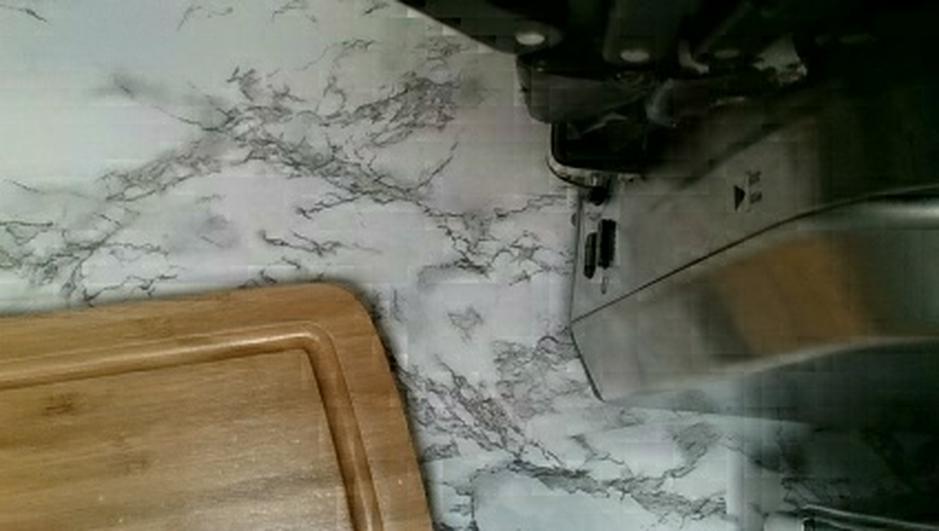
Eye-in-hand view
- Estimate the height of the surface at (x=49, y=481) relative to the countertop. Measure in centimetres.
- 1.9 cm
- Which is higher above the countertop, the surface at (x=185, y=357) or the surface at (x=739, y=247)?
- the surface at (x=739, y=247)
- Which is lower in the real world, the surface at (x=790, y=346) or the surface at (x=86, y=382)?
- the surface at (x=86, y=382)
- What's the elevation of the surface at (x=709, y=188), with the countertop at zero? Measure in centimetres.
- 13.0 cm
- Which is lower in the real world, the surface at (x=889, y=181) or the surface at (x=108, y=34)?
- the surface at (x=108, y=34)
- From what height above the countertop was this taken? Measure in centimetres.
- 26.8 cm
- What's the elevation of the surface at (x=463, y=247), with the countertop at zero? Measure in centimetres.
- 0.0 cm
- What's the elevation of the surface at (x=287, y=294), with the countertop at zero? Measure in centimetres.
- 1.7 cm
